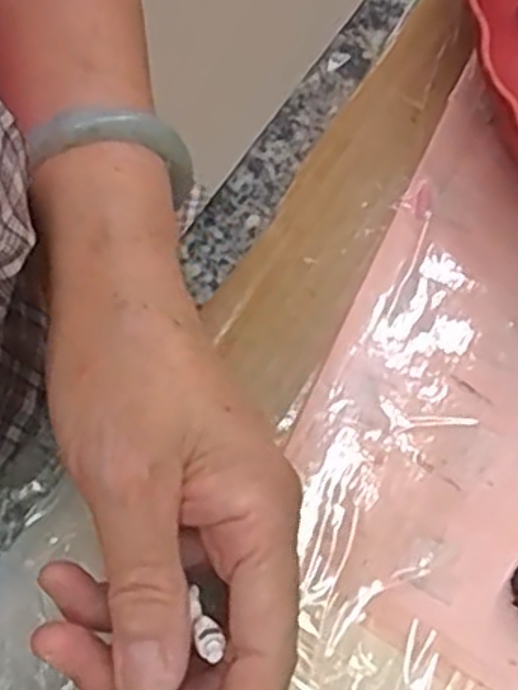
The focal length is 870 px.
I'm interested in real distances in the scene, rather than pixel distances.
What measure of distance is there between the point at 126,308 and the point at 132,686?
3.82 inches

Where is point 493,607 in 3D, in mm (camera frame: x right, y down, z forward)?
(79, 89, 297)

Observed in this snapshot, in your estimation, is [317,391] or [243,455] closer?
[243,455]

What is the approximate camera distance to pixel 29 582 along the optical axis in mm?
294

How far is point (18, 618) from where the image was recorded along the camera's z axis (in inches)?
11.40

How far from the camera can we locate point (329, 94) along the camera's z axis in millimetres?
365

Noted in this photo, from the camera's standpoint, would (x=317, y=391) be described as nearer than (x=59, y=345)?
No

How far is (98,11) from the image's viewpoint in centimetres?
29.6

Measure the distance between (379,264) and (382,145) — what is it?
5.3 centimetres

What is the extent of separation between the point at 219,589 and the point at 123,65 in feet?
0.564

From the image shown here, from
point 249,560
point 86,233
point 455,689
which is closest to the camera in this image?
point 249,560

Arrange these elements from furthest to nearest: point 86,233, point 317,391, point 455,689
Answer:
point 317,391 > point 455,689 > point 86,233

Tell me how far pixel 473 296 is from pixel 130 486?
17.0cm

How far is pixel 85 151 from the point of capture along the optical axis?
268mm

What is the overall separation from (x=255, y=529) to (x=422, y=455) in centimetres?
10.7

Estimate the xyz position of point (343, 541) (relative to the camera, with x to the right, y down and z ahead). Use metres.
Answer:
(0.029, 0.067, 0.299)

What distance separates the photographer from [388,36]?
1.230 ft

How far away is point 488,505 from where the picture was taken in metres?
0.307

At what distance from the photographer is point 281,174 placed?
353mm

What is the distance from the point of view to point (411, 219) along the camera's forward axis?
0.340m

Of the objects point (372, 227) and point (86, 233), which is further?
point (372, 227)

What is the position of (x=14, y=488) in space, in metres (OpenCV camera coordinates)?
(-0.087, 0.051, 0.308)

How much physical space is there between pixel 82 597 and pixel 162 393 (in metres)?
0.063
